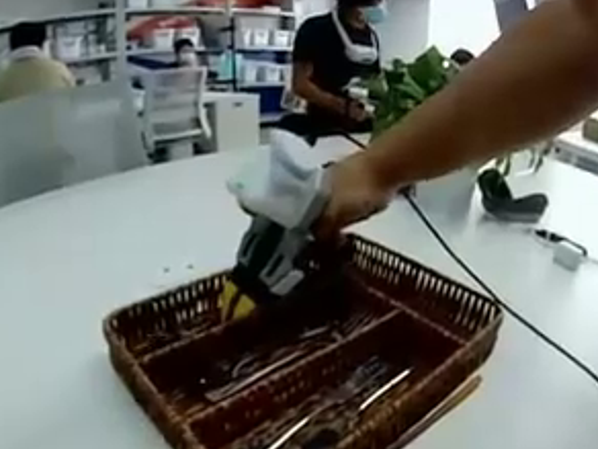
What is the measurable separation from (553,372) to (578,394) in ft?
0.139

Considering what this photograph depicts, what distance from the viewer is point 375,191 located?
1.314 ft

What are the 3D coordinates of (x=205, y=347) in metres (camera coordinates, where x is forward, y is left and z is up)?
(0.373, 0.084, -0.110)

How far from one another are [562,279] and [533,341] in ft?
0.753

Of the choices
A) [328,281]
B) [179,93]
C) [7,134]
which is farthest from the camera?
[179,93]

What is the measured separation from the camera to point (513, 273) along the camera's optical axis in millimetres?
631

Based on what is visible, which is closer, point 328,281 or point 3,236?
point 328,281

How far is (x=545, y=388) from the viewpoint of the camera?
382mm

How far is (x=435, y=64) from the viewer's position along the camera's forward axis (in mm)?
822

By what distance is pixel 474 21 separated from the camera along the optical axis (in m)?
4.641

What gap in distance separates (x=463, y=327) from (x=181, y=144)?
289.1cm

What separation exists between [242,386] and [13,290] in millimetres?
391

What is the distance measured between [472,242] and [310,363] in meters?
0.491

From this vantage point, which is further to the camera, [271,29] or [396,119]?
[271,29]

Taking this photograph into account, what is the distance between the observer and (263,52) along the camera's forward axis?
205.99 inches

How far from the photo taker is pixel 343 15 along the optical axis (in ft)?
5.255

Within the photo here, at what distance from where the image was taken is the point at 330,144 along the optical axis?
145.9 cm

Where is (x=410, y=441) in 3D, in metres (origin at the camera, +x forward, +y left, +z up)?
(0.319, -0.098, -0.176)

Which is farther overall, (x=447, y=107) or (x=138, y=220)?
(x=138, y=220)

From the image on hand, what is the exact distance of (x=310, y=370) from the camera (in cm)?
35.0

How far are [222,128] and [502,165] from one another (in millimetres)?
2568

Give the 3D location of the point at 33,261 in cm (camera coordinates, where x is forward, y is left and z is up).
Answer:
(59.5, 42.0, -4.3)

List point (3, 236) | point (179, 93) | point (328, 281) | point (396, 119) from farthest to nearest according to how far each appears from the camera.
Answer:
point (179, 93), point (396, 119), point (3, 236), point (328, 281)
